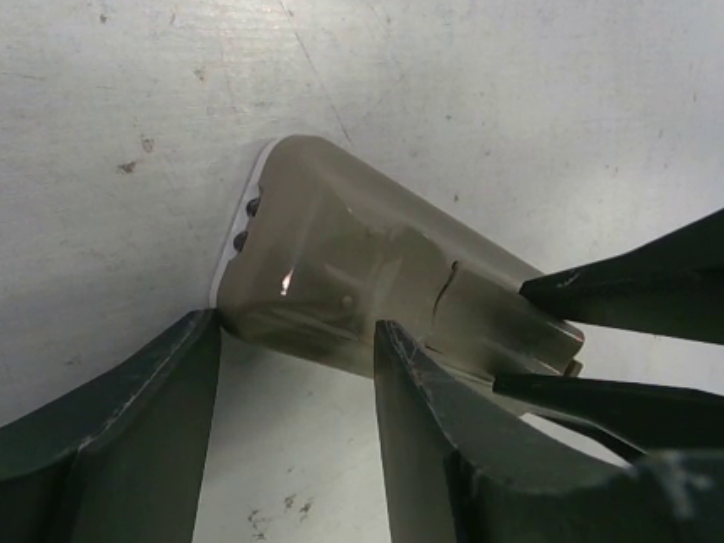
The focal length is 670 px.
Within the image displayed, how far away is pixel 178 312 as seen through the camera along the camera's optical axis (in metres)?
0.145

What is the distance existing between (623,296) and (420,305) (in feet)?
0.161

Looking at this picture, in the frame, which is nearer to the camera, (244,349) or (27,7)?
(27,7)

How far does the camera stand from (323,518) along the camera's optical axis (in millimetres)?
192

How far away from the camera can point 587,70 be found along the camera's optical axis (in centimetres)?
24.9

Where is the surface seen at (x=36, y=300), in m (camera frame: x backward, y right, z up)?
(-0.122, -0.062, -0.006)

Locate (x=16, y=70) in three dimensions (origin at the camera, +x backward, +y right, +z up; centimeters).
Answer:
(-11.2, -6.1, 3.6)

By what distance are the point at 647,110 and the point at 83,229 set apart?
248 mm

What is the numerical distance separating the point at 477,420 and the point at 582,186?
0.193 meters

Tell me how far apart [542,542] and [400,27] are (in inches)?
6.06

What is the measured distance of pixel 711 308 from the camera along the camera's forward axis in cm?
15.7

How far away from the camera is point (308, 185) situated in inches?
5.61

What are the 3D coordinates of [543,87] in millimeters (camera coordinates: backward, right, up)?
(-231, 62, 63)

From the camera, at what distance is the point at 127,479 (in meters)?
0.083

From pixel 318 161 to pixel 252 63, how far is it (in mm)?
27

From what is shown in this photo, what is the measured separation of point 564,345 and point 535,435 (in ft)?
0.394

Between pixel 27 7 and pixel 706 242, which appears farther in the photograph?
pixel 706 242

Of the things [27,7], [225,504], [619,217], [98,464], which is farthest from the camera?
[619,217]

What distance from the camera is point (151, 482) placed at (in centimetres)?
9.4

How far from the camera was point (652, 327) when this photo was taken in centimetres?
18.1

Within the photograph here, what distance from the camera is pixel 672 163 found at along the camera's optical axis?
319 millimetres

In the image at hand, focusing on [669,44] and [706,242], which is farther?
[669,44]

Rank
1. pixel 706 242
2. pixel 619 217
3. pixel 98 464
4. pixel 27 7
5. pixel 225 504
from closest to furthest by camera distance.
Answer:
pixel 98 464 → pixel 27 7 → pixel 706 242 → pixel 225 504 → pixel 619 217
